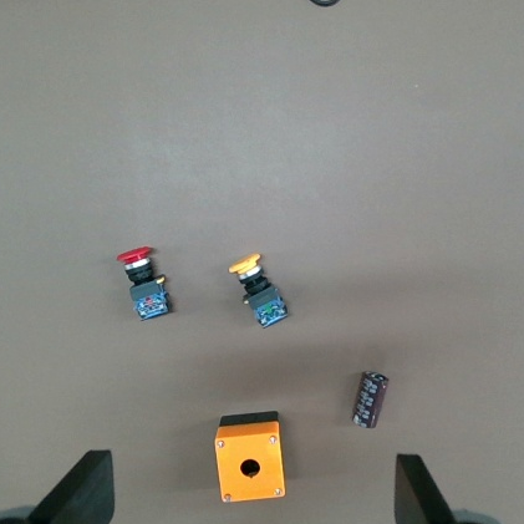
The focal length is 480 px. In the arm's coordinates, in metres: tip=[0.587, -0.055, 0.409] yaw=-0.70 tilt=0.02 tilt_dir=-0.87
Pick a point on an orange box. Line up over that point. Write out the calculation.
Orange box: at (247, 437)
Spot straight below the gripper: (269, 303)
Offset right in the picture: about -0.027 m
Offset up in the picture: about -0.145 m
Picture right, in the arm's axes = (cos(yaw), sin(yaw)) = (cos(-0.70), sin(-0.70)) = (0.765, -0.644)
Picture up, in the arm's axes = (-sin(yaw), cos(yaw)) = (0.644, 0.765)
Move = offset right * picture right + offset up * picture up = -0.027 * (0.765, -0.644) + (-0.145) * (0.644, 0.765) = (-0.114, -0.094) m
Target = tip + move = (0.587, -0.055) + (-0.114, -0.094) = (0.473, -0.149) m
Distance to move = sqrt((-0.114)^2 + (-0.094)^2) = 0.148 m
Lined up before the move (within 0.02 m)? 0.148 >= 0.02, so no
